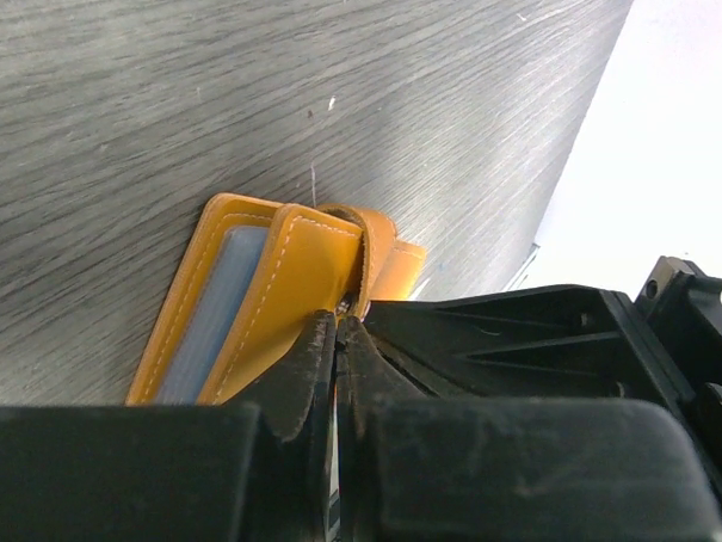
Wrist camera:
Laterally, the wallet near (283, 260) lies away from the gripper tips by 1.1 cm left.
